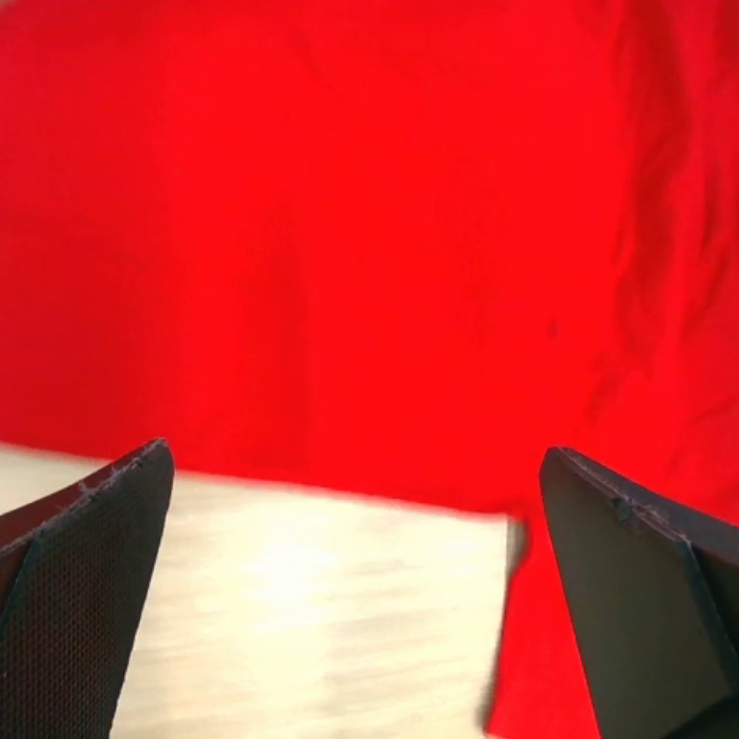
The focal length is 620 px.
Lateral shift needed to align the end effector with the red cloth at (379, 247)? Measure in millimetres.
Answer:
Right 8 millimeters
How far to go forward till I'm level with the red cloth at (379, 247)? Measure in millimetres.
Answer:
228 millimeters
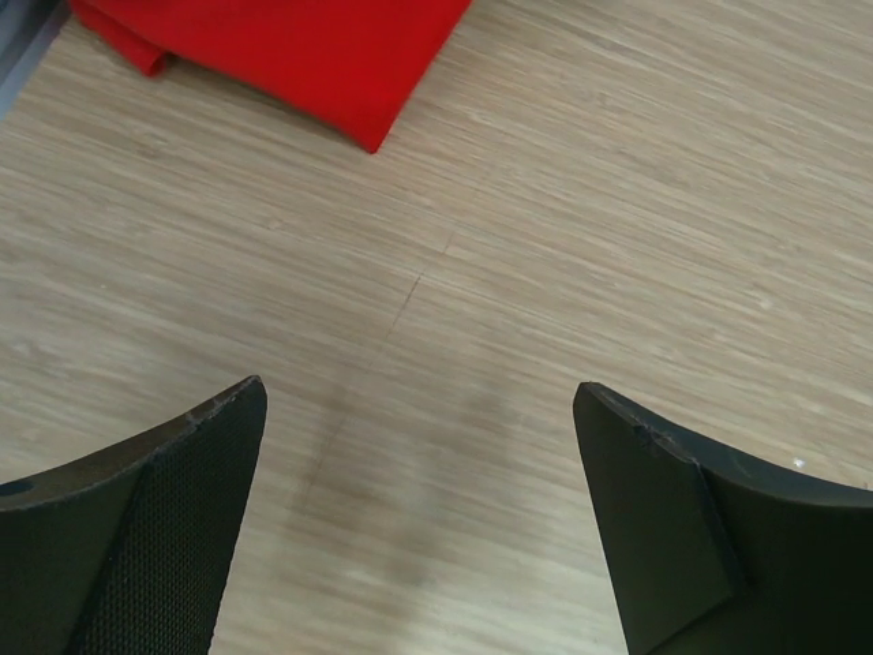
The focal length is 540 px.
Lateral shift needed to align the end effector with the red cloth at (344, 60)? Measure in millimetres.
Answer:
Left 32 millimeters
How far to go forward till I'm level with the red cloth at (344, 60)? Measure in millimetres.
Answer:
133 millimeters
